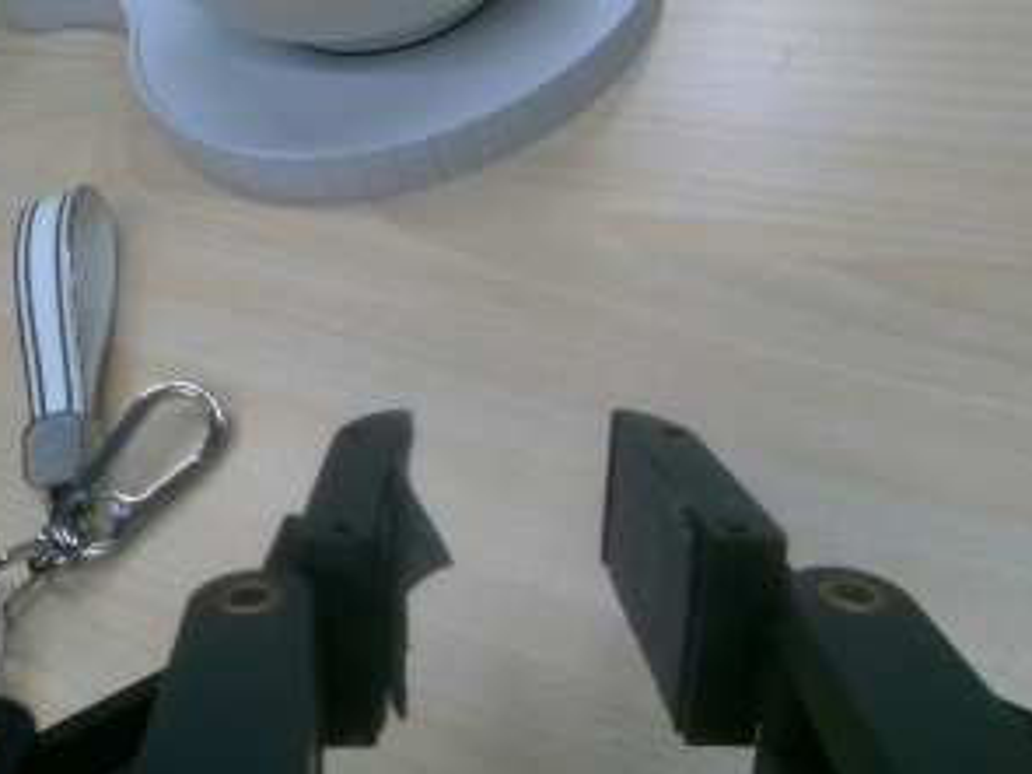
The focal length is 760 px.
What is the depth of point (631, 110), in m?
0.198
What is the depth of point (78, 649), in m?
0.160
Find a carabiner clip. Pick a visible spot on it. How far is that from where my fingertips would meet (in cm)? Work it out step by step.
Where the fingertips would meet: pixel (499, 464), depth ≈ 11.2 cm
Carabiner clip: pixel (71, 502), depth ≈ 16.9 cm
Forward = object depth − fingertip depth = 16.9 − 11.2 = 5.7 cm
Right of the fingertips ≈ -9.1 cm
Down from the fingertips ≈ 1.2 cm
Distance = √(forward² + right² + down²) = √(5.7² + (-9.1)² + 1.2²) = 10.8 cm
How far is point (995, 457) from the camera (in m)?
0.140
